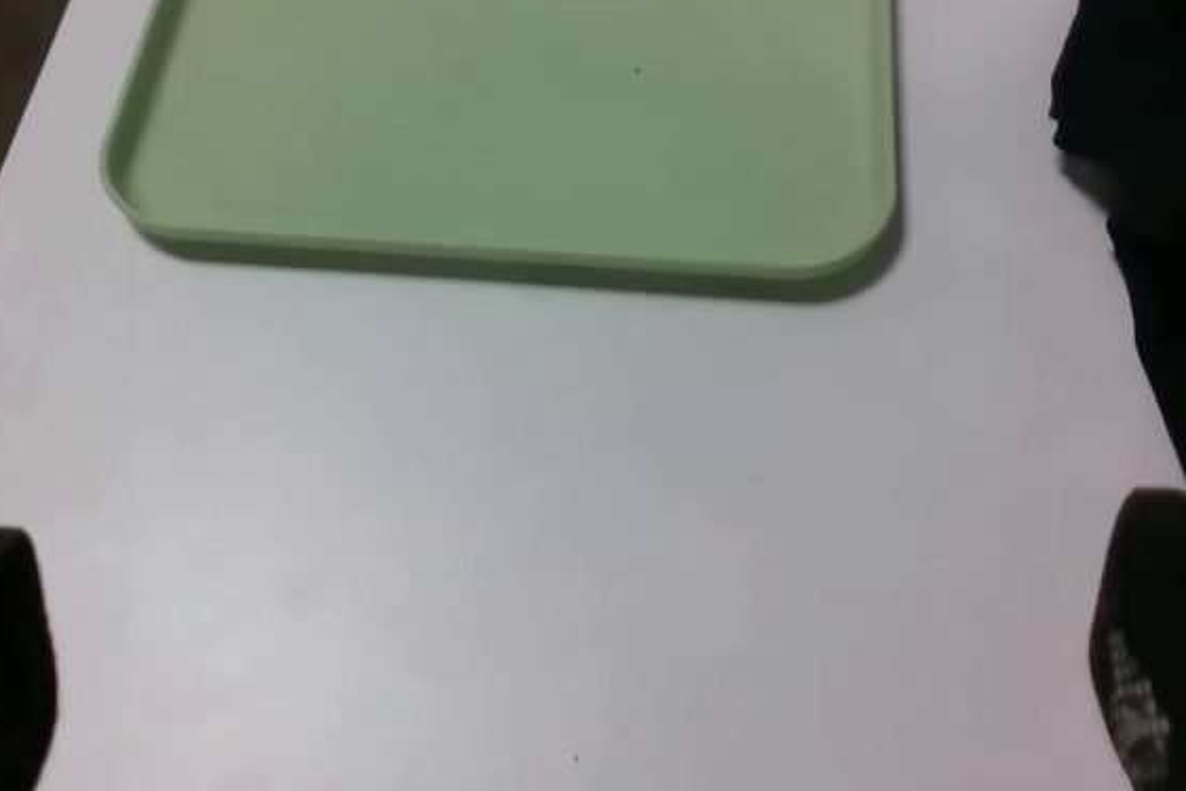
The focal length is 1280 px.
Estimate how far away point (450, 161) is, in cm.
42.3
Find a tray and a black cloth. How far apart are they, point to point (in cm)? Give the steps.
Tray: pixel (499, 22), depth ≈ 45.3 cm
Black cloth: pixel (1117, 106), depth ≈ 38.1 cm
Difference across the image ≈ 18.6 cm
Depth difference = 45.3 − 38.1 = 7.2 cm
Total distance = √(difference across the image² + depth difference²) = √(18.6² + 7.2²) = 19.9 cm
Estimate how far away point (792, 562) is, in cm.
35.3
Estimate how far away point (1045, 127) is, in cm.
42.0
